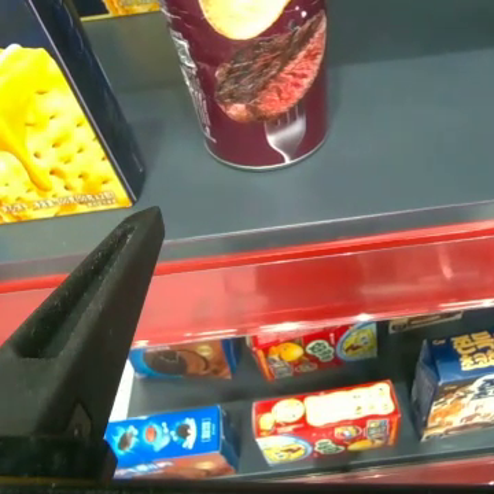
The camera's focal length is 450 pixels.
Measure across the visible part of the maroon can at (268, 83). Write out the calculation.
Actual size: about 6.0 cm
Opposite edges: (187, 85), (325, 83)
Size in pixels = sqrt((325 - 187)^2 + (85 - 83)^2) = 138 px
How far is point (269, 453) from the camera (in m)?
0.45
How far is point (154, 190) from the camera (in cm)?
21.1
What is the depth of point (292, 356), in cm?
50.9
